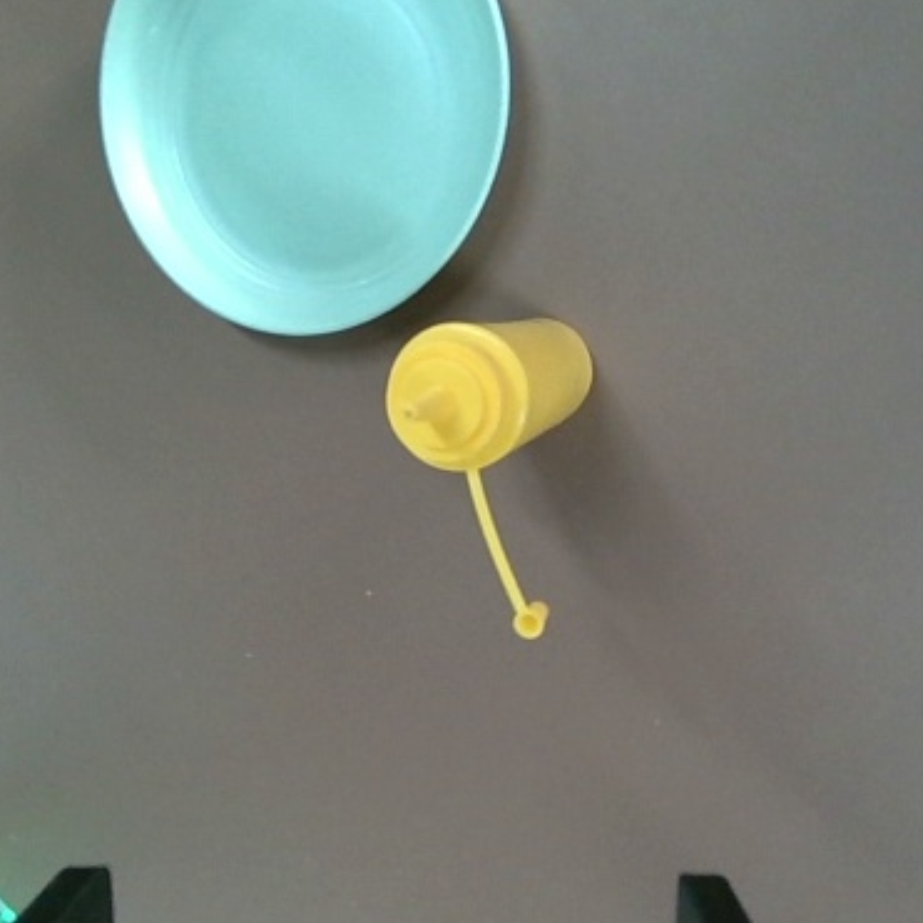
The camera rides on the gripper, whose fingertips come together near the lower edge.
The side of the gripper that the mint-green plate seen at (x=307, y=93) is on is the left.
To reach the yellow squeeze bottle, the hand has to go right.
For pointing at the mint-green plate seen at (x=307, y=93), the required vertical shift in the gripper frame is up.
